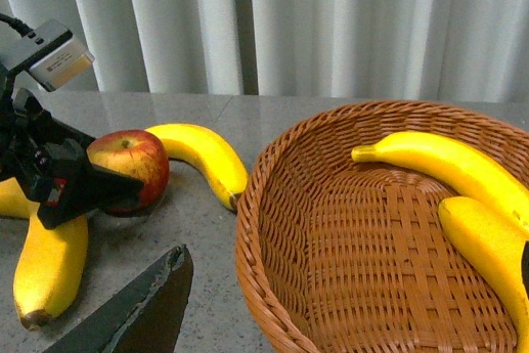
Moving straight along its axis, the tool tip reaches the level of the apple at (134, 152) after 23.1 cm.
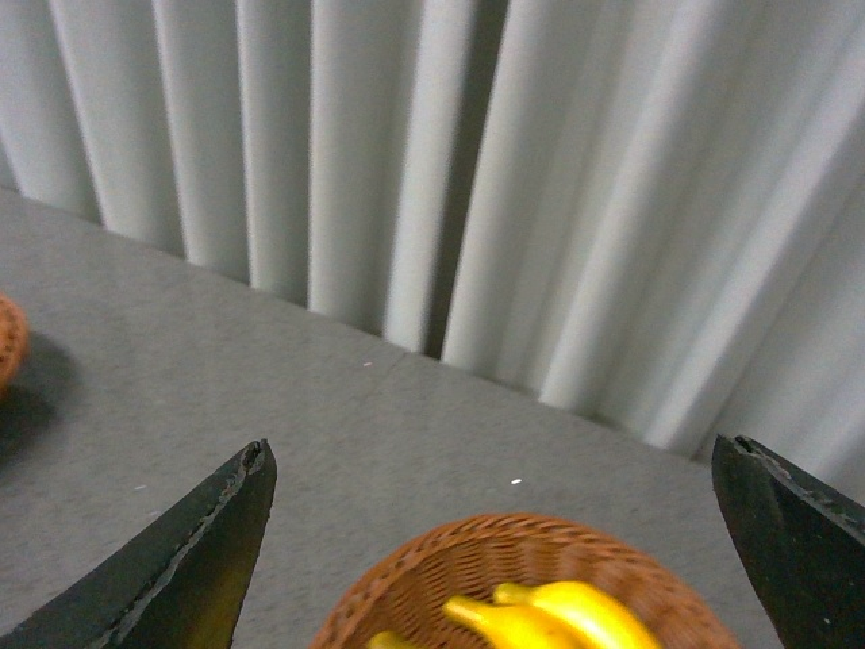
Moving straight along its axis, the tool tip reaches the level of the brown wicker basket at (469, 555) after 15.5 cm.
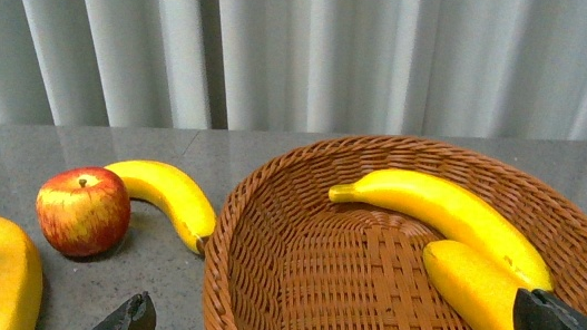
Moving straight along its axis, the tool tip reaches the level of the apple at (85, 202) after 22.2 cm.
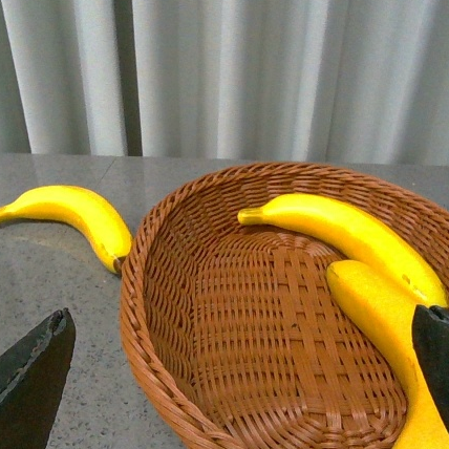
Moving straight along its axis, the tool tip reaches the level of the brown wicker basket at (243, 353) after 12.7 cm.
